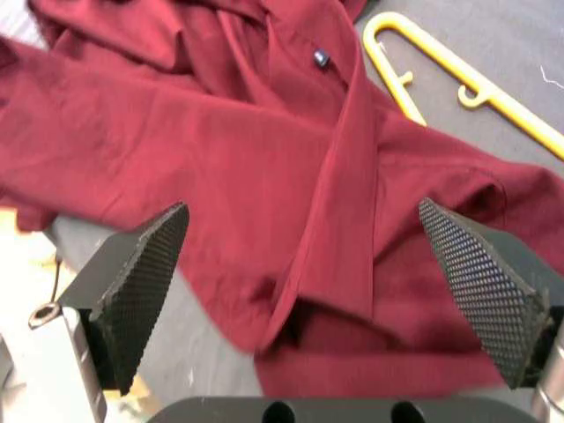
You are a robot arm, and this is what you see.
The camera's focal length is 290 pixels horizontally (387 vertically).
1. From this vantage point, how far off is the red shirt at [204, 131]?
roughly 27.2 centimeters
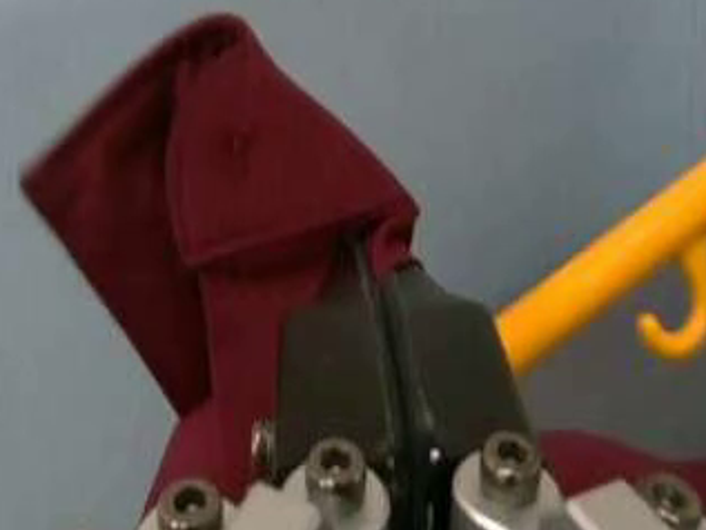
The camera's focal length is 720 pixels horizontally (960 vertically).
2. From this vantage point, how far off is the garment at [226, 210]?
roughly 13.6 centimeters
